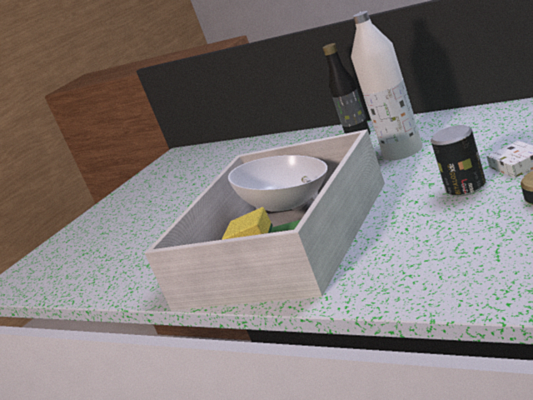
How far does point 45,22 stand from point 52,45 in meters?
0.121

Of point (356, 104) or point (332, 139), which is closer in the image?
point (332, 139)

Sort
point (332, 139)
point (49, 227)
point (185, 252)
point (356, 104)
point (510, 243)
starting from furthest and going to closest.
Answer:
point (49, 227) → point (356, 104) → point (332, 139) → point (185, 252) → point (510, 243)

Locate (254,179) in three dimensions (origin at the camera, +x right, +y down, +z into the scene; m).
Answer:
(-0.024, -0.041, 1.577)

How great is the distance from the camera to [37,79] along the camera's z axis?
3984 millimetres

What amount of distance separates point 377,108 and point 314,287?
1.712 ft

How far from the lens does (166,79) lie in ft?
7.407

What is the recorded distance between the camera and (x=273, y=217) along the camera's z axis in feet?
5.280

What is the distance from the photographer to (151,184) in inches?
83.54

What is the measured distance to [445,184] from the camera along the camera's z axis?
1412 millimetres

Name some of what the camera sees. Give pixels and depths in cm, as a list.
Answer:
- can (458,160): 137.1 cm

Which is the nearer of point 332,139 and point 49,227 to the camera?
point 332,139

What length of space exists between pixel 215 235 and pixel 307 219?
33.8cm

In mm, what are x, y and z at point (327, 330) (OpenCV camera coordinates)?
(94, 200, 1203)

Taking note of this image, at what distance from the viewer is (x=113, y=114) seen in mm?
2774

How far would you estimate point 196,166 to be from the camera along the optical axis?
2132mm

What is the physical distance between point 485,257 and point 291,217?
48.6 centimetres

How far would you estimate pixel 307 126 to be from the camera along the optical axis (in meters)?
2.075
